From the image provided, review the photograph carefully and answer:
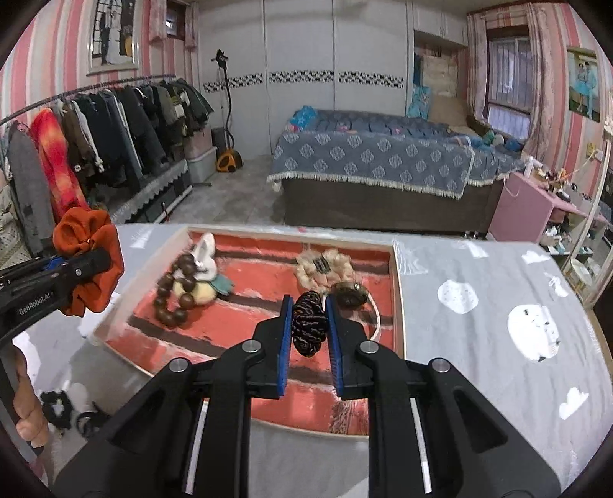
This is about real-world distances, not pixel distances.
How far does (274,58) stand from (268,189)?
6.382ft

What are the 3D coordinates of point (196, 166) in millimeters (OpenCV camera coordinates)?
(-1275, -903, 2447)

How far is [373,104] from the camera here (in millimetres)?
2752

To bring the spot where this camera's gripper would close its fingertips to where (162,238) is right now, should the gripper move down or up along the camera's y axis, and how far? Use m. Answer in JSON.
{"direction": "up", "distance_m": 0.046}

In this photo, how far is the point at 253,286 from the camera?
0.29 meters

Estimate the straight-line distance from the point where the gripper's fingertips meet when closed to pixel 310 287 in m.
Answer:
0.13

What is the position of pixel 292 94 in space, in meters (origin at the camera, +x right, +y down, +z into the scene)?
(-0.177, -2.031, 2.776)

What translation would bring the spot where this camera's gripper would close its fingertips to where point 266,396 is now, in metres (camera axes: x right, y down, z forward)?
(-0.013, 0.010, -0.069)

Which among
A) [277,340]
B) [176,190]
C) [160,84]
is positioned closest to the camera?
[277,340]

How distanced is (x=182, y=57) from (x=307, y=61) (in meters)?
1.73

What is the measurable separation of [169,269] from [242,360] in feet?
1.04

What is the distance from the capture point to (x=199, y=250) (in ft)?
1.02

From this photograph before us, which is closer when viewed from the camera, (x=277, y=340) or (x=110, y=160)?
(x=277, y=340)

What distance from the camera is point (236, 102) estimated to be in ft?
9.32

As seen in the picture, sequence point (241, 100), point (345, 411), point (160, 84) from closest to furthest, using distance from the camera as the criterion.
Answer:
point (345, 411) → point (160, 84) → point (241, 100)

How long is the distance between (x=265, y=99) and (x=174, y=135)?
5.297 ft

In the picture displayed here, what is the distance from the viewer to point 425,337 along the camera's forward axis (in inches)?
8.59

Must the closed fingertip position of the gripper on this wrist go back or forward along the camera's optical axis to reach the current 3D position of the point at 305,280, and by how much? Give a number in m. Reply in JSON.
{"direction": "forward", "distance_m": 0.134}

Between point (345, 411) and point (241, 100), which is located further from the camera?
point (241, 100)

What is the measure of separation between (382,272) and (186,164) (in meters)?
2.54

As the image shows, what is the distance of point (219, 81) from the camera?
2630 mm

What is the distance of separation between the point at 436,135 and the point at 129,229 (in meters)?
2.99

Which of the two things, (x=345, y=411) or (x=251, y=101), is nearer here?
(x=345, y=411)

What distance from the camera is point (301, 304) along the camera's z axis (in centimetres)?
11.3

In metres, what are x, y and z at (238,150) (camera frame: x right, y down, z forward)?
(-1.007, -1.387, 3.253)

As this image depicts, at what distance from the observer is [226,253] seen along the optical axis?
1.150 ft

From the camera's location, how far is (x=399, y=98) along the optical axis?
2645 millimetres
